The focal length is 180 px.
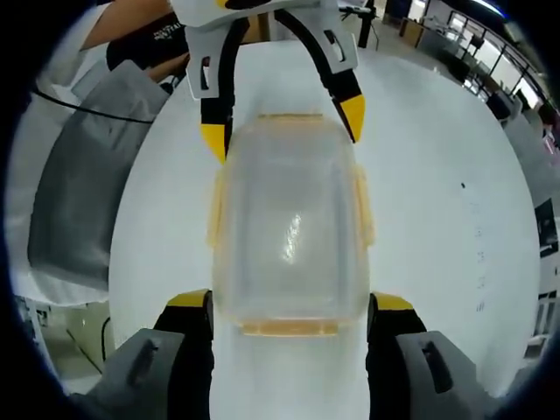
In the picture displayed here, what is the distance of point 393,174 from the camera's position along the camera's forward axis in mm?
213

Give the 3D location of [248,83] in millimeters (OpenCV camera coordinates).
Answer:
(-75, -250, 288)

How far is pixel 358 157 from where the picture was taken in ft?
0.727

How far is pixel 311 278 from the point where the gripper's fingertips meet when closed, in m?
0.031

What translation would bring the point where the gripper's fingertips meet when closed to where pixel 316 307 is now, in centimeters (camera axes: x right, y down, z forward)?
(1.4, 2.7, 1.8)

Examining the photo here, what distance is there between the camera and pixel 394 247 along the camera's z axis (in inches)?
7.21

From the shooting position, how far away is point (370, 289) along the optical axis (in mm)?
169

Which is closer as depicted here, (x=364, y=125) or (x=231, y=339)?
(x=231, y=339)

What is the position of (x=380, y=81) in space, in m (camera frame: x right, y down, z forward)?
(0.201, -0.286, 0.290)

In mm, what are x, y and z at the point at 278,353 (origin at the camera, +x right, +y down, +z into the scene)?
(-10, 146, 152)

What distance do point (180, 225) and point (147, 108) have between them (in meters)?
0.309

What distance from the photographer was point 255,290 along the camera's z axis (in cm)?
15.8

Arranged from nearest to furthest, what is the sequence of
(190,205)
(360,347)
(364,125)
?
1. (360,347)
2. (190,205)
3. (364,125)

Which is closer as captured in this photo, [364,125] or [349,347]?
[349,347]

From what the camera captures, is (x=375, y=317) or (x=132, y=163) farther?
(x=132, y=163)

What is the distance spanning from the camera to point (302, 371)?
0.143m

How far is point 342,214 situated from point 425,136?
23.8 cm

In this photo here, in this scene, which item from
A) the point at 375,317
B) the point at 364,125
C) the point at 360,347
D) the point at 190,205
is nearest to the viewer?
the point at 375,317

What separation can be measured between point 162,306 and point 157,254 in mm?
68

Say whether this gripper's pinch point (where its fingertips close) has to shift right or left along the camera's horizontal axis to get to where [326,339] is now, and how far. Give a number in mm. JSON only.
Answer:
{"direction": "right", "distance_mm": 29}

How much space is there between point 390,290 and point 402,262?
0.113ft

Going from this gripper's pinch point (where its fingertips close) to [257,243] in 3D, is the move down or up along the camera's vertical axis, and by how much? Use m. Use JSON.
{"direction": "up", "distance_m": 0.026}

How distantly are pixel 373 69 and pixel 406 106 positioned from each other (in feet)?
0.485

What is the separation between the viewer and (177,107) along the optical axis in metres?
0.282

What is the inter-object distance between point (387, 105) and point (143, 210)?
0.441m

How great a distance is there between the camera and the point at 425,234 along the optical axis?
18.5 centimetres

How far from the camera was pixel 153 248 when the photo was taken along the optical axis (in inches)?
7.54
